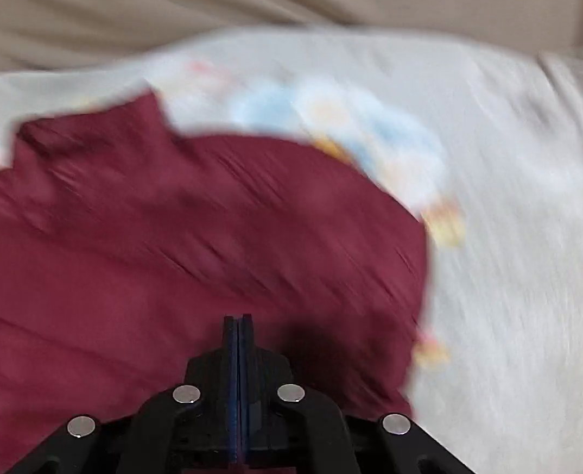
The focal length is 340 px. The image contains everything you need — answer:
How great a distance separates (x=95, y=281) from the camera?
163 millimetres

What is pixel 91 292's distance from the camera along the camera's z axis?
159 millimetres

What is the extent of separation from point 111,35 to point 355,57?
0.321m

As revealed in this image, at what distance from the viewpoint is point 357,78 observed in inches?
11.43

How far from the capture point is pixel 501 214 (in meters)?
0.243

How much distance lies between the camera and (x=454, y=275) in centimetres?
25.0

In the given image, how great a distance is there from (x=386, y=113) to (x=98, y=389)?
28.6 cm

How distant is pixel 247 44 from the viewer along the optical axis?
0.330 metres

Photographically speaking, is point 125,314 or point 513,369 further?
point 513,369

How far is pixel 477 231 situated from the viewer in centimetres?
24.1

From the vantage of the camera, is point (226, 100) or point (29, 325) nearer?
point (29, 325)

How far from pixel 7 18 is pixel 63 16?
94mm

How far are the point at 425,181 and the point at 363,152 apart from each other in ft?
0.168

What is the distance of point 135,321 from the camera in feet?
0.507

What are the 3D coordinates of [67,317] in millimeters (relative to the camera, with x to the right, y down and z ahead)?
(-122, 45, 151)

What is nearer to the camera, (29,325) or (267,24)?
(29,325)

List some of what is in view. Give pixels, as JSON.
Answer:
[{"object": "maroon garment", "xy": [127, 270]}]

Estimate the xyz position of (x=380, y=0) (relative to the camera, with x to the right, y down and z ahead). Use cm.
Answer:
(13.6, -32.0, 36.5)
